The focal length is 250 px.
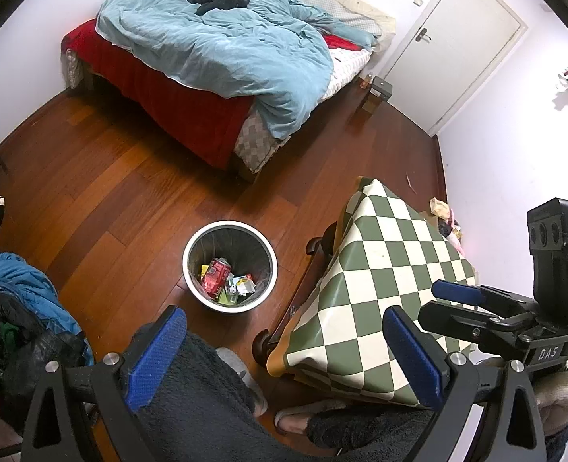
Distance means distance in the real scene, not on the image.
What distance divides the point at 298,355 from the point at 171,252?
0.603 m

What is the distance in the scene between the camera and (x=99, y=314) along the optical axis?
1.971 feet

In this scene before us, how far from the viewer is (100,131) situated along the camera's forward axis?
89.4cm

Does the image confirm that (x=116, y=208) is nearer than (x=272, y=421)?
No

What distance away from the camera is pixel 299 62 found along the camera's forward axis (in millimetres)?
741

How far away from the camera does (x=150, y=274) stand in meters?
0.733

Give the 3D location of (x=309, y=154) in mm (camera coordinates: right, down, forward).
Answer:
(139, -419, 1281)

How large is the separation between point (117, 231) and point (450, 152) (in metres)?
2.473

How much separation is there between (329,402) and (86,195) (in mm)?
1213

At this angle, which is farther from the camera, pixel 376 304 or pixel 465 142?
pixel 465 142

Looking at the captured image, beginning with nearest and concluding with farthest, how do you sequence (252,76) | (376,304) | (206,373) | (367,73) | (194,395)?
(194,395) < (206,373) < (376,304) < (252,76) < (367,73)

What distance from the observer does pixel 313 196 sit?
114.1 centimetres

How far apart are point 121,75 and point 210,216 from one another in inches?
31.97

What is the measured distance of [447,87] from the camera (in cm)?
176.0

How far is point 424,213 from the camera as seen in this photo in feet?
4.102

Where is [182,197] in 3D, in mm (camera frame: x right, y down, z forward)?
(-405, -133, 905)

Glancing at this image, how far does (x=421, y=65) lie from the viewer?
173.3 cm

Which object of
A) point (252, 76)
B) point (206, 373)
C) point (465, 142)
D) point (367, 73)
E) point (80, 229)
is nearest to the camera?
point (206, 373)

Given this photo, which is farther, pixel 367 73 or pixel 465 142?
pixel 367 73

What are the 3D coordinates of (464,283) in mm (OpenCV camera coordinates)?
(616, 174, 647)

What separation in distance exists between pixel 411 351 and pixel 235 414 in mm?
328

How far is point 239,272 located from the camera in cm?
77.3

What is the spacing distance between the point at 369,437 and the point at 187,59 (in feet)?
3.915
